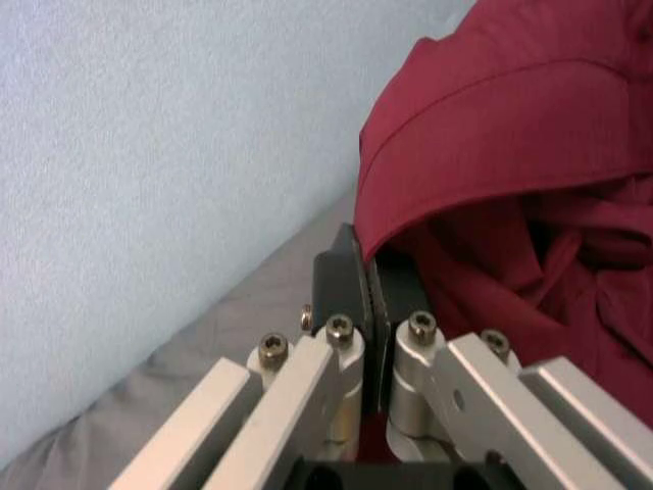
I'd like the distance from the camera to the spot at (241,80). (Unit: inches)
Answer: Maybe 12.7 inches.
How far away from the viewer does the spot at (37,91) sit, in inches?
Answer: The camera is 10.6 inches from the spot at (37,91).
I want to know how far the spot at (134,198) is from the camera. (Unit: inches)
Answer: Roughly 13.1 inches from the viewpoint.
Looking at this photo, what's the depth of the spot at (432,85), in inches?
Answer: Approximately 5.0 inches.
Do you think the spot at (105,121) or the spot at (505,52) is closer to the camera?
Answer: The spot at (505,52) is nearer the lens.
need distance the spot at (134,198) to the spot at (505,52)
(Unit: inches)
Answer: My estimate is 13.2 inches.
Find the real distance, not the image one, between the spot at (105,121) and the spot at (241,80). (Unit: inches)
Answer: Estimated: 4.9 inches.
